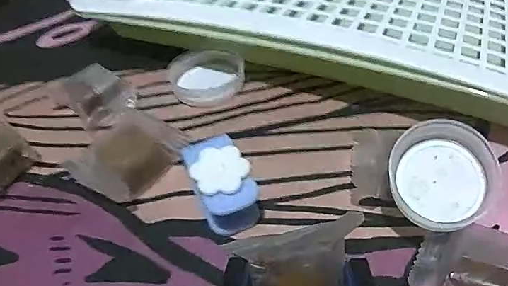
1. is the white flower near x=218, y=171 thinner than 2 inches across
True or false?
True
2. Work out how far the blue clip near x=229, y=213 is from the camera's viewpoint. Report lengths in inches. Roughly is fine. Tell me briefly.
6 inches, roughly.
